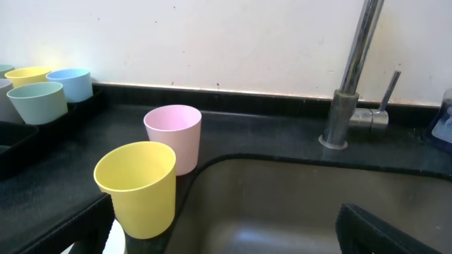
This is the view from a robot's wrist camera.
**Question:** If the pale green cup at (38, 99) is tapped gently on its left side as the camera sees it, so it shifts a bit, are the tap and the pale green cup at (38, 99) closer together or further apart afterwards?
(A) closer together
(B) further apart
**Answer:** (A)

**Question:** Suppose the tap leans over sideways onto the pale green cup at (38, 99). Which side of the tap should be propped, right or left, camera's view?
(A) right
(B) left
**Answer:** (B)

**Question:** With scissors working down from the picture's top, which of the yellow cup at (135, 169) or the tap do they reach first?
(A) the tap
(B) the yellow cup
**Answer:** (A)

